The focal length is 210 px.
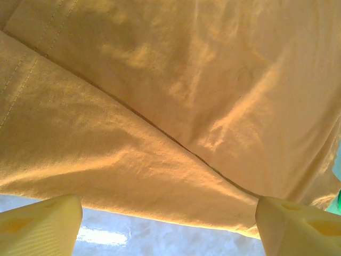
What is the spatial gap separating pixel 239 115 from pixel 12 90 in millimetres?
208

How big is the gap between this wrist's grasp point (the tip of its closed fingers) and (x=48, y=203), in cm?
4.9

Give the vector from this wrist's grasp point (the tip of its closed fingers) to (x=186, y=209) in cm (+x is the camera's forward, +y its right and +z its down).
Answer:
(11.2, 1.8, 4.4)

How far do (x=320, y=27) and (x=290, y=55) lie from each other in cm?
10.5

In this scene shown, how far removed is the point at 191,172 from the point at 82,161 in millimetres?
105

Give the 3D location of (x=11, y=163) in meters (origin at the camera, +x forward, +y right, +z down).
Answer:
(0.118, -0.088, 0.019)

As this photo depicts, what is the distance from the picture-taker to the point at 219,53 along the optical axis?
208mm

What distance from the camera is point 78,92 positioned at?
0.438 ft

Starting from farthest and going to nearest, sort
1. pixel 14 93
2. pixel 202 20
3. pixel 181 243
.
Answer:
pixel 181 243 > pixel 202 20 > pixel 14 93

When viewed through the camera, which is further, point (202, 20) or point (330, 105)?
point (330, 105)

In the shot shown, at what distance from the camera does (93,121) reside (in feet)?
0.467

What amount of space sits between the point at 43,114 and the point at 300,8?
1.146ft

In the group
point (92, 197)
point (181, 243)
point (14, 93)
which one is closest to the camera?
point (14, 93)

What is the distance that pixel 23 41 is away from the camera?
116mm

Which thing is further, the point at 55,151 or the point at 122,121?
the point at 122,121

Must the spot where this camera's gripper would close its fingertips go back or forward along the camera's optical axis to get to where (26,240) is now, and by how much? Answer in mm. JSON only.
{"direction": "back", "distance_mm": 34}

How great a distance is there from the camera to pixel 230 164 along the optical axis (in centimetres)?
24.2

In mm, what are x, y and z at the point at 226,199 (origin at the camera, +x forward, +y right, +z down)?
(247, 70, 82)

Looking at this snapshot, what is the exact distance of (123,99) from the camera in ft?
0.511

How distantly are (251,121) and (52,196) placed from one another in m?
0.219

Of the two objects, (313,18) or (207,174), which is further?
(313,18)

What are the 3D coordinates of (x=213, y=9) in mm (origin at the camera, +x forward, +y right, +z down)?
(196, 44, -114)

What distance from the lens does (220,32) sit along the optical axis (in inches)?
8.06

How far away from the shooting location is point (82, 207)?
0.484ft

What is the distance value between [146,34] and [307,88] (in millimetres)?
306

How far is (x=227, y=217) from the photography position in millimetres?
248

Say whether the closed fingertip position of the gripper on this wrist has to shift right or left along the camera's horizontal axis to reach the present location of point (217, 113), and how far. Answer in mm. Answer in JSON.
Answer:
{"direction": "right", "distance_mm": 51}
